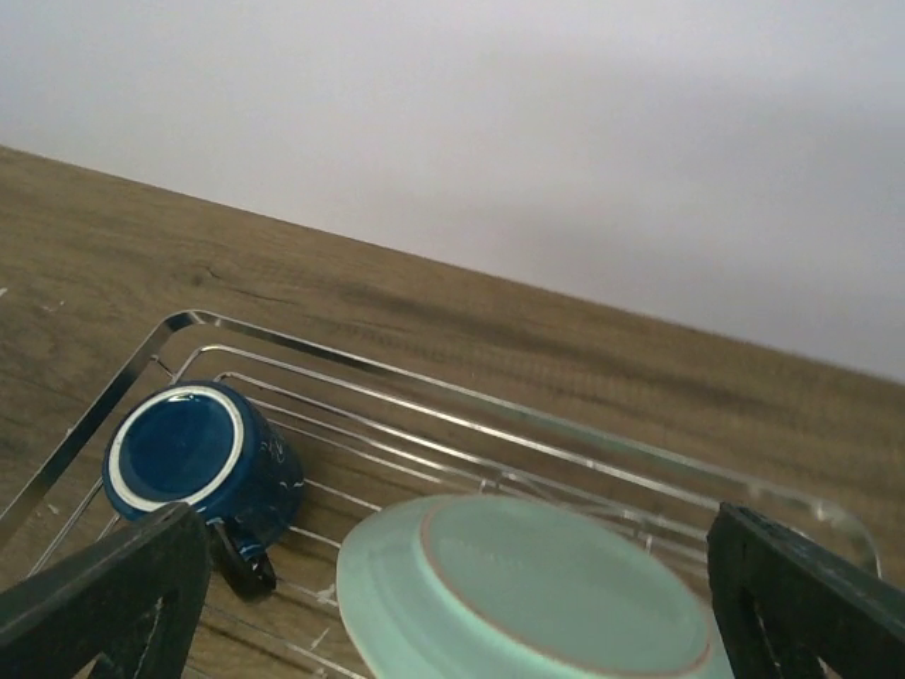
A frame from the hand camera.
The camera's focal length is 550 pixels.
1. Gripper shoves the dark blue mug sideways, camera view: which way does it go, left or right?
Left
2. Scanning the camera image from right to left, does the dark blue mug show up later than the gripper?
Yes
